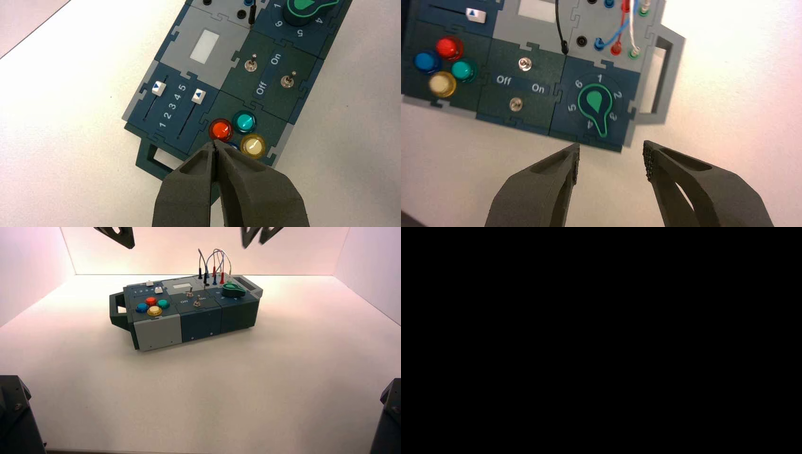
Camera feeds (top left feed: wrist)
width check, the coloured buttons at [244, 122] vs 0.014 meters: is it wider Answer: Yep.
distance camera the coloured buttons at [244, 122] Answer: Looks like 0.267 meters.
